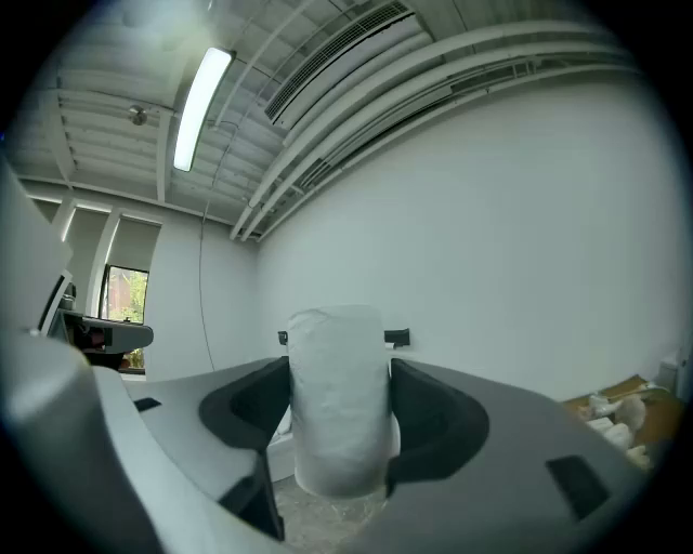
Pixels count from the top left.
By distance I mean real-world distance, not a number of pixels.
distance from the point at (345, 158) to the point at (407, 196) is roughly 89 cm
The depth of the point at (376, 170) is 120 cm.
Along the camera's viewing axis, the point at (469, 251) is 73 cm out.
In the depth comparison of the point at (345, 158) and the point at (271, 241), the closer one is the point at (345, 158).
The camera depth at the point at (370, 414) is 7 cm.
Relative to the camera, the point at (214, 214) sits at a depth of 193 cm.
